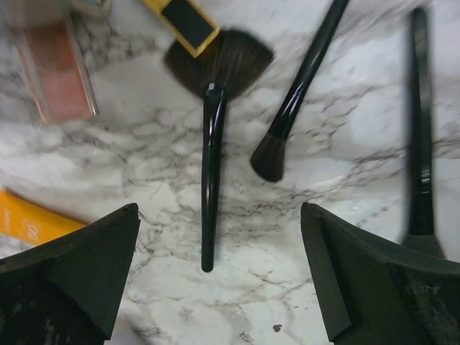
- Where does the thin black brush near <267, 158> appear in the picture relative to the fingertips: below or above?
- above
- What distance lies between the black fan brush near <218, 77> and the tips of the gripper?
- 9.9 cm
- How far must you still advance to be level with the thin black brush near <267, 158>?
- 6.1 cm
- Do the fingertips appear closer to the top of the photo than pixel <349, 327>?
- yes
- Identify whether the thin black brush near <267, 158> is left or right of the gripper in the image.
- right
